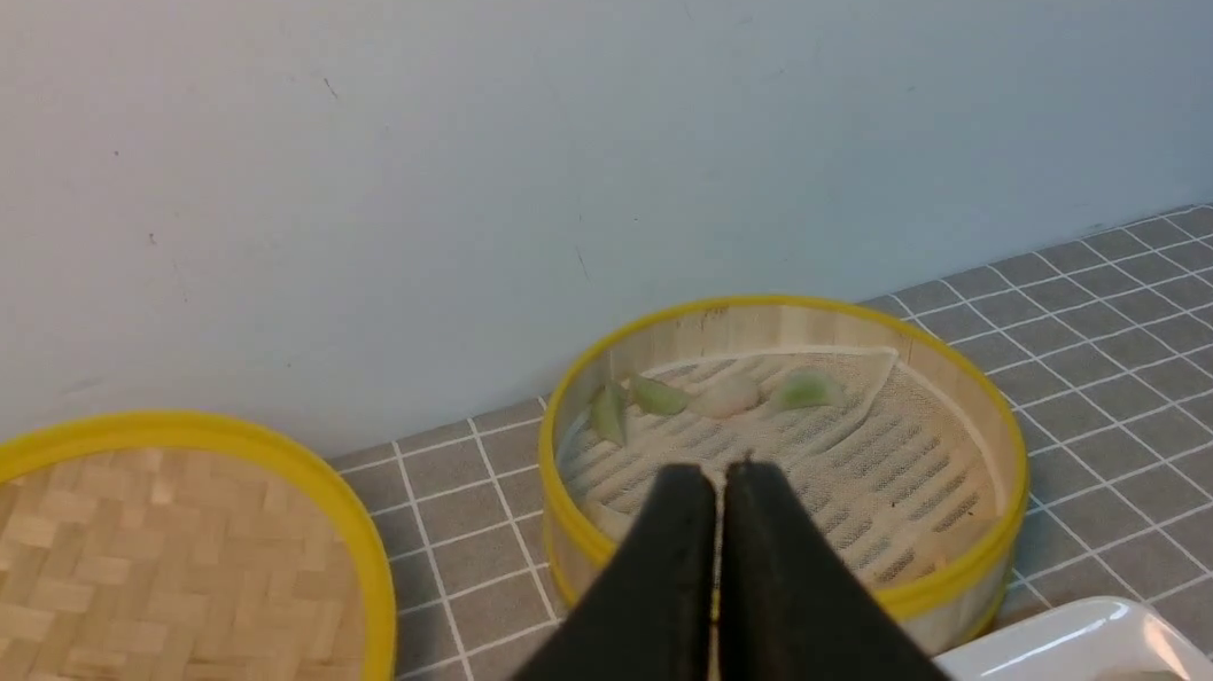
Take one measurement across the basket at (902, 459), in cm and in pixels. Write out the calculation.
True size ≈ 25.2 cm
Opposite edges: (541, 430), (1024, 496)
Apparent size = √((1024 − 541)² + (496 − 430)²) = 487 px
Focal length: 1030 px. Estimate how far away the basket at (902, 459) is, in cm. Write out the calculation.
Distance = focal length × true size / apparent size = 1030 × 25.2 / 487 = 53.3 cm
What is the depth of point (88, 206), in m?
0.512
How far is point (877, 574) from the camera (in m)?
0.519
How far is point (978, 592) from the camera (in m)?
0.494
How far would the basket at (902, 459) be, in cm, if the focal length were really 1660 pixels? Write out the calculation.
Distance = focal length × true size / apparent size = 1660 × 25.2 / 487 = 85.9 cm
